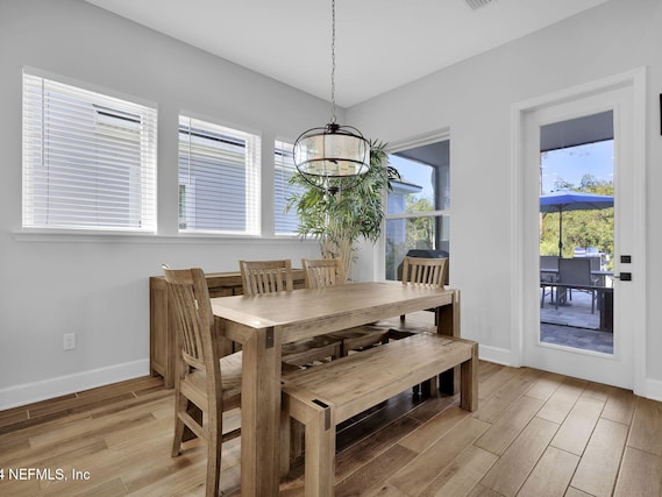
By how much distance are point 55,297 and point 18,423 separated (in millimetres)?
845

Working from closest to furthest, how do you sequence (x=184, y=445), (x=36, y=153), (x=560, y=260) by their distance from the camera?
(x=184, y=445), (x=36, y=153), (x=560, y=260)

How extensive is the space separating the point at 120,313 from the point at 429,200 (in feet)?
11.1

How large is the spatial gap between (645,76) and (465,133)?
4.57ft

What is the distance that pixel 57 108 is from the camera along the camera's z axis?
2.64 meters

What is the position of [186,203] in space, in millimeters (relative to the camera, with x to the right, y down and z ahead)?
(-1398, -440, 3341)

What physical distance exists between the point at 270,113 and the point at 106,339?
2.80m

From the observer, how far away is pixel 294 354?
2.09 m

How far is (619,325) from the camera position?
2733 mm

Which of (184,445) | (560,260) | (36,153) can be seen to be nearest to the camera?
(184,445)

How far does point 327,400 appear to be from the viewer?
4.88ft

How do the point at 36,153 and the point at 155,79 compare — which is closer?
the point at 36,153

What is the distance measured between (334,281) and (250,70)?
2.50m

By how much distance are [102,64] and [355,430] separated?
3.36 m

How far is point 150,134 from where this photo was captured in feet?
10.2

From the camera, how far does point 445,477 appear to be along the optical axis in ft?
5.40

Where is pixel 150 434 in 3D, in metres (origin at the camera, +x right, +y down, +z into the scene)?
(-1.07, 1.10, 2.04)

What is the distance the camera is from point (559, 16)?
2.86 metres

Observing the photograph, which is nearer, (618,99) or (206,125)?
(618,99)

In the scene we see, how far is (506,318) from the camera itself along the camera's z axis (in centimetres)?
323

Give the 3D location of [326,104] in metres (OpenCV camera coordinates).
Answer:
(-0.06, -1.91, 4.56)

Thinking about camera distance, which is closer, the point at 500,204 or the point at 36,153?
the point at 36,153

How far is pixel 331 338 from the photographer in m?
2.45
